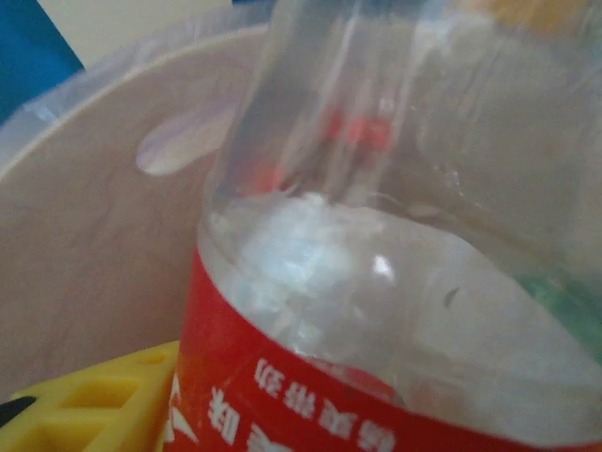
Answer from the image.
Find the depth of the surface at (96, 92).
=> Approximately 5.2 inches
Distance of the surface at (35, 104) from the lens?
=> Approximately 4.8 inches
Which one is closer up, the surface at (22, 127) or the surface at (213, 132)?
=> The surface at (22, 127)
What is the true 3D distance from the surface at (167, 26) to the surface at (96, 92)?
=> Approximately 6.1 inches
By how much does the camera's distance to the surface at (167, 26) exceed its distance to the surface at (113, 221)?
=> Approximately 3.4 inches
Depth reading at the surface at (51, 204)?
=> Approximately 5.5 inches
How far would I have to move to get from the surface at (213, 132) to the surface at (51, 204) in a straight line?
=> Approximately 3.0 inches
